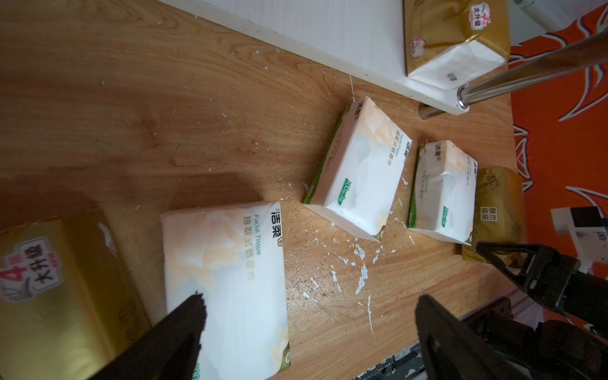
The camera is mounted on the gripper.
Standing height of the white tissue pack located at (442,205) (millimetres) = 57
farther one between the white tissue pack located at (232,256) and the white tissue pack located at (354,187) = white tissue pack located at (354,187)
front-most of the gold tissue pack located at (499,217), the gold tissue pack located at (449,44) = gold tissue pack located at (449,44)
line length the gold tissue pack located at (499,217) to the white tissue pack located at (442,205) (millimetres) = 128
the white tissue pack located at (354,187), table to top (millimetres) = 56
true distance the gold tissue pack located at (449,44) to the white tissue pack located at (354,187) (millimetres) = 161
